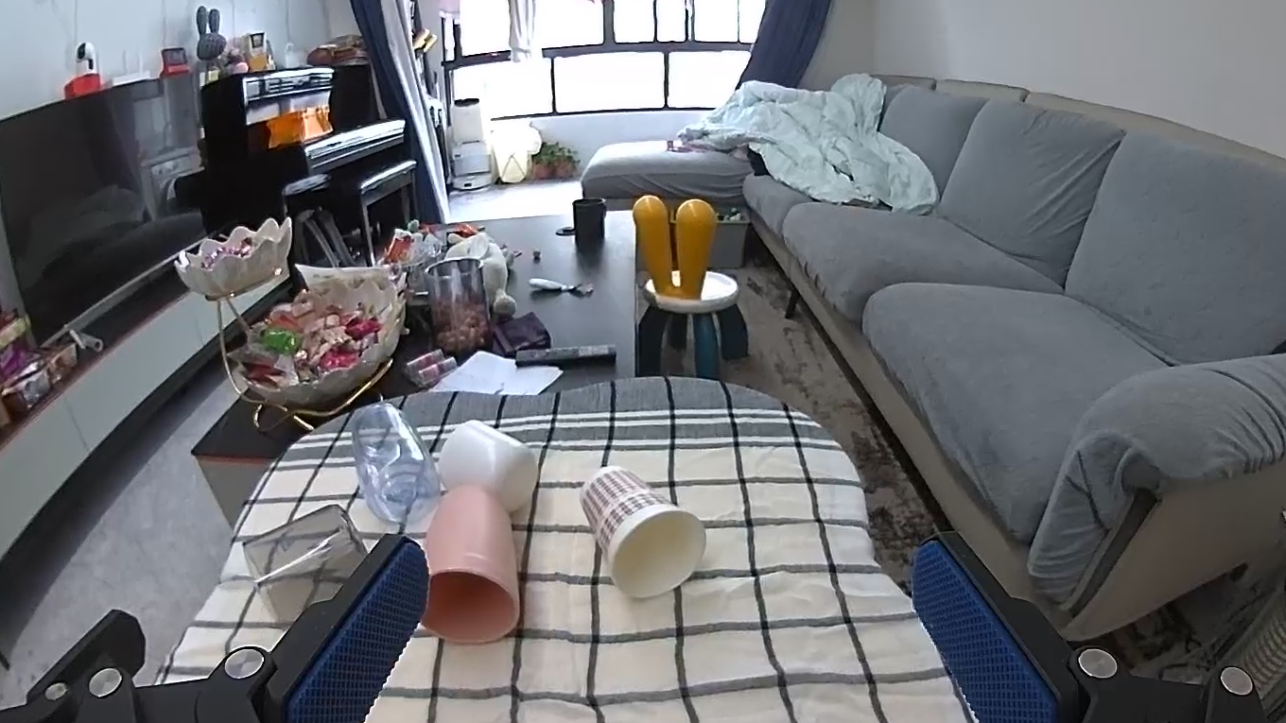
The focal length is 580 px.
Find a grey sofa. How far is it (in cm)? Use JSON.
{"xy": [1087, 309], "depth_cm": 110.4}
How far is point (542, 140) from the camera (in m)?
4.502
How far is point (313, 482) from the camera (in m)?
0.492
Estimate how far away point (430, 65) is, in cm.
377.5
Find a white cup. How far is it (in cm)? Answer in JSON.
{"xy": [489, 462], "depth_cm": 44.4}
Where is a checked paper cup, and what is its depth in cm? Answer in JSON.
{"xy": [643, 531], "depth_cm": 37.6}
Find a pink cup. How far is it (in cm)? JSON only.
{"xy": [470, 564], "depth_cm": 33.4}
